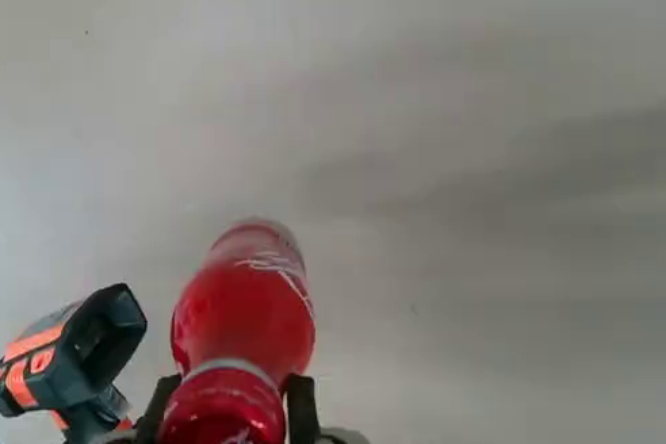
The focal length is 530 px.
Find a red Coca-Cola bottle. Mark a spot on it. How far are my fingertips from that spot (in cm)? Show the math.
Where the fingertips would meet: pixel (239, 398), depth ≈ 15.6 cm
Red Coca-Cola bottle: pixel (244, 326), depth ≈ 15.6 cm
Forward = object depth − fingertip depth = 15.6 − 15.6 = 0.0 cm
Right of the fingertips ≈ 0.1 cm
Down from the fingertips ≈ -2.1 cm
Straight-line distance = √(forward² + right² + down²) = √(0.0² + 0.1² + (-2.1)²) = 2.1 cm
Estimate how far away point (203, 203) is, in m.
0.58
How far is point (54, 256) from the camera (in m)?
0.76
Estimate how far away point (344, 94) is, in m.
0.45
